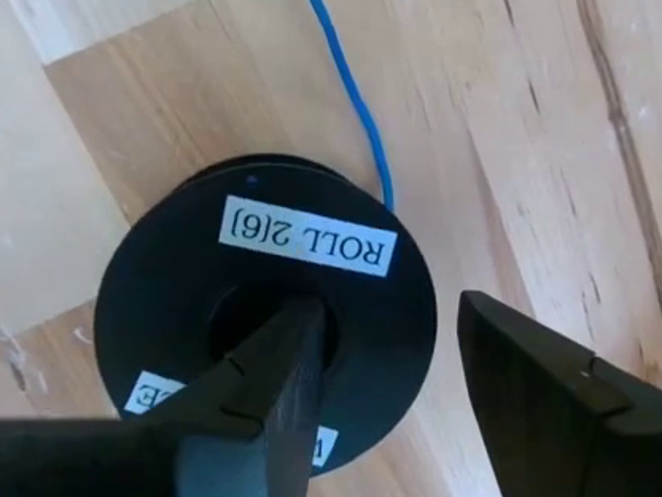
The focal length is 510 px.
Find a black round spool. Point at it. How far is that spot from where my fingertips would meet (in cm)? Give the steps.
Where the fingertips would meet: at (395, 318), depth ≈ 10.9 cm
Black round spool: at (190, 285), depth ≈ 9.7 cm
Ahead = object depth − fingertip depth = 9.7 − 10.9 = -1.2 cm
Right of the fingertips ≈ -4.0 cm
Down from the fingertips ≈ -0.8 cm
Total distance = √(ahead² + right² + down²) = √((-1.2)² + (-4.0)² + (-0.8)²) = 4.3 cm
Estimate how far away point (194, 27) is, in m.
0.108
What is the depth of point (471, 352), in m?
0.098
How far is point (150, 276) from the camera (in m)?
0.097
